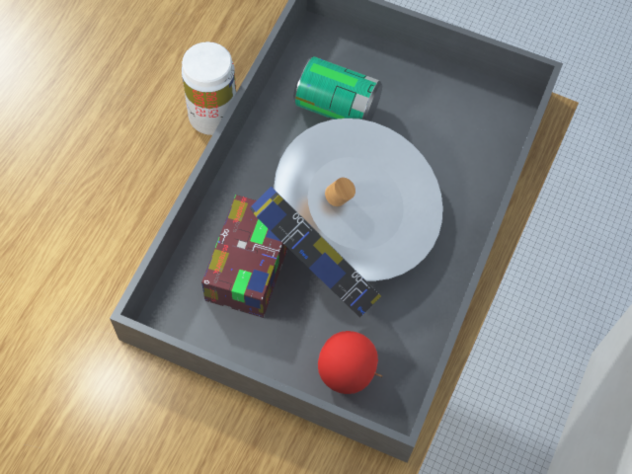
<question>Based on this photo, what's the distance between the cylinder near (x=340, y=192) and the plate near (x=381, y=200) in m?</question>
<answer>Roughly 0.08m.</answer>
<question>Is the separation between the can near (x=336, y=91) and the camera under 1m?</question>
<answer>No.</answer>
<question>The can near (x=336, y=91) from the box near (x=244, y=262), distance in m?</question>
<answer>0.29m</answer>
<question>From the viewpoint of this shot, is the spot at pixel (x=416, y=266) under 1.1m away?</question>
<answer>No.</answer>
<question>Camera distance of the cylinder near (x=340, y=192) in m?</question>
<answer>It's roughly 1.31m from the lens.</answer>
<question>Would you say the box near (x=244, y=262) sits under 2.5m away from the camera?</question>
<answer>Yes.</answer>
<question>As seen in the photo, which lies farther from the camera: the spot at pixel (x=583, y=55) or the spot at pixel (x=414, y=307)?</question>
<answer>The spot at pixel (x=583, y=55) is the more distant one.</answer>
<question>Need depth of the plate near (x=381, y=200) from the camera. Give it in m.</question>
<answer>About 1.36m.</answer>
